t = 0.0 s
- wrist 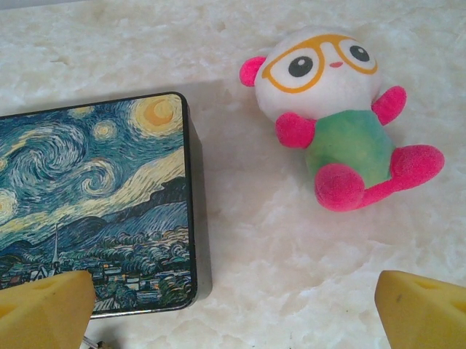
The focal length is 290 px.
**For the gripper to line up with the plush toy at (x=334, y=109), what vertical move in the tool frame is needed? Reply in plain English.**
Around 0.6 inches up, I think.

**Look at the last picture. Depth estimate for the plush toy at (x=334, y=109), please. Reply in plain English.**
Looks like 10.0 inches.

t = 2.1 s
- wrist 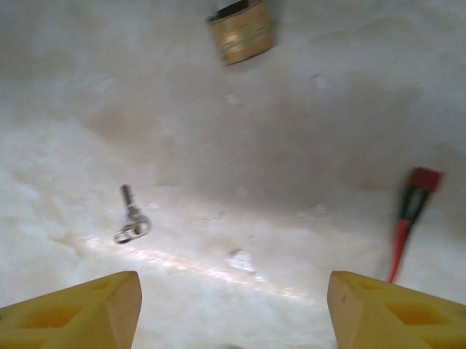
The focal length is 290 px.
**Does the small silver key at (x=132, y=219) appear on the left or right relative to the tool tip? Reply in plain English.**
Easy: left.

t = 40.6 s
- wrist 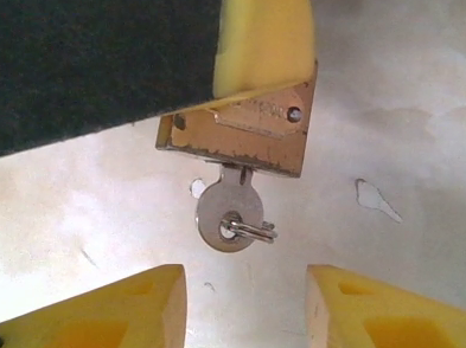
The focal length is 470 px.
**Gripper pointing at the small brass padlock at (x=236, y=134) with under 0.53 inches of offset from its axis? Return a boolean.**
false

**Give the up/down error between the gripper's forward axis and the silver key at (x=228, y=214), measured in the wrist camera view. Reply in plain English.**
0.4 inches up in the wrist view.

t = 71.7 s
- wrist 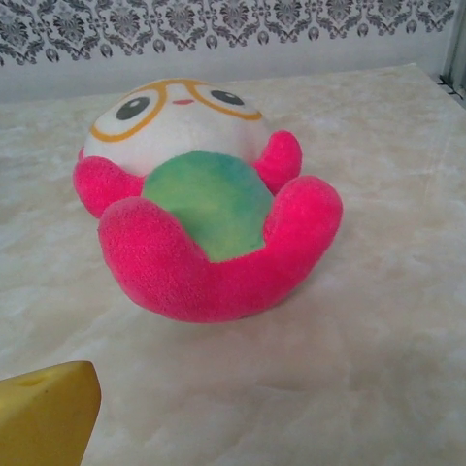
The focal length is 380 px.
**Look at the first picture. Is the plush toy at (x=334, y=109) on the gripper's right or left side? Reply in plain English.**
I'd say right.

